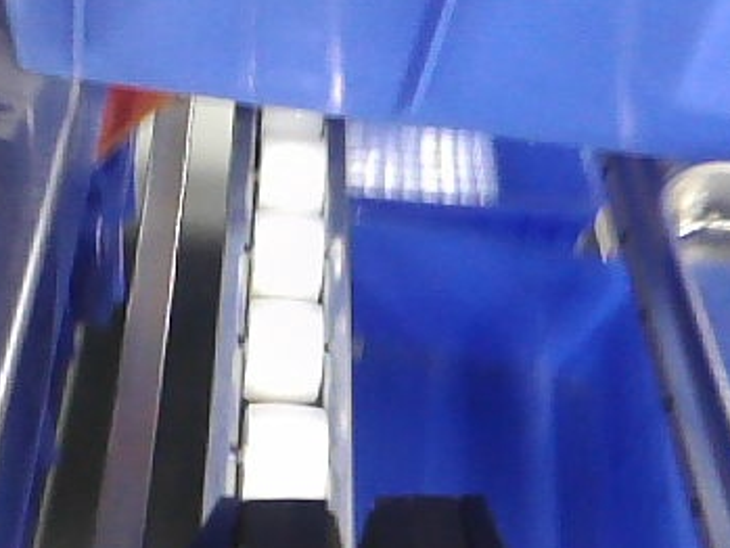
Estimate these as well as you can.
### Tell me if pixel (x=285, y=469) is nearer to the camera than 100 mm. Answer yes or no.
No

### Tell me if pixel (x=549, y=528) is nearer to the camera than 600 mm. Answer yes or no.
No

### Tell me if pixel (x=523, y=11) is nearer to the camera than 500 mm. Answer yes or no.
Yes

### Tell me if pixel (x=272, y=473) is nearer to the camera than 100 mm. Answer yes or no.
No

